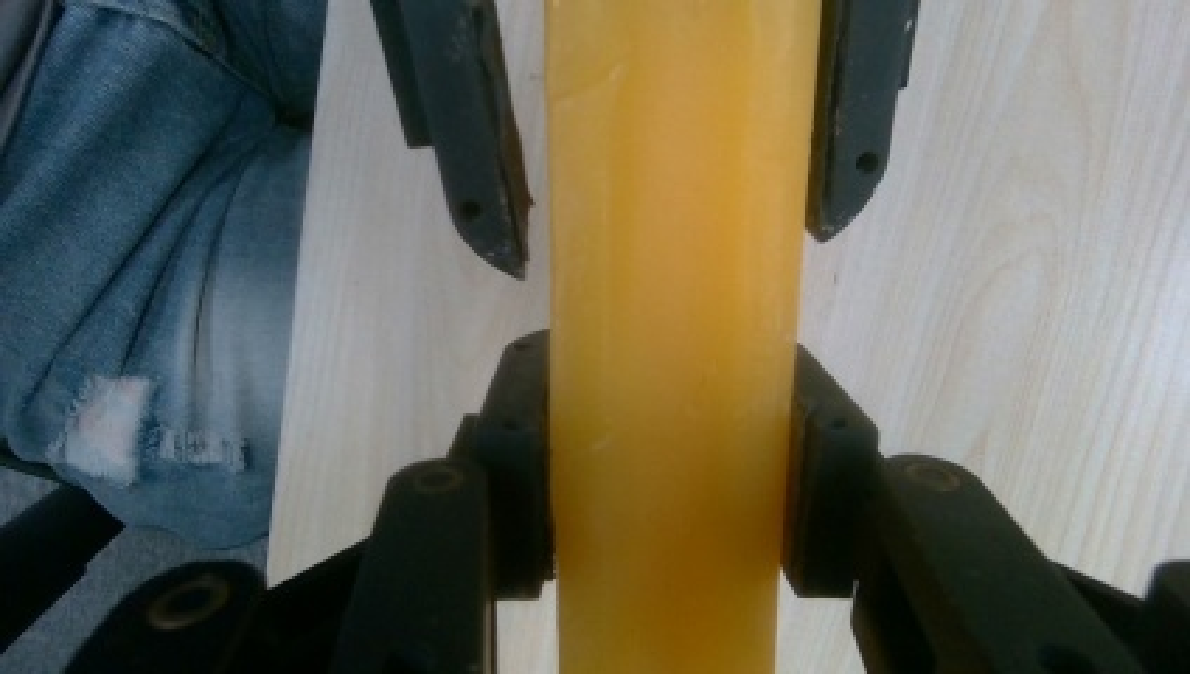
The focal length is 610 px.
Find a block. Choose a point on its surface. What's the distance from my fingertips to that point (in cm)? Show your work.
Where the fingertips would meet: at (642, 372), depth ≈ 11.2 cm
Block: at (674, 279), depth ≈ 6.4 cm
Ahead = object depth − fingertip depth = 6.4 − 11.2 = -4.8 cm
Right of the fingertips ≈ 0.0 cm
Down from the fingertips ≈ -1.3 cm
Total distance = √(ahead² + right² + down²) = √((-4.8)² + 0.0² + (-1.3)²) = 5.0 cm
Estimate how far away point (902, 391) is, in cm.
23.8
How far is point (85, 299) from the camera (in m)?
0.219
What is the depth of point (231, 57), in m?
0.250
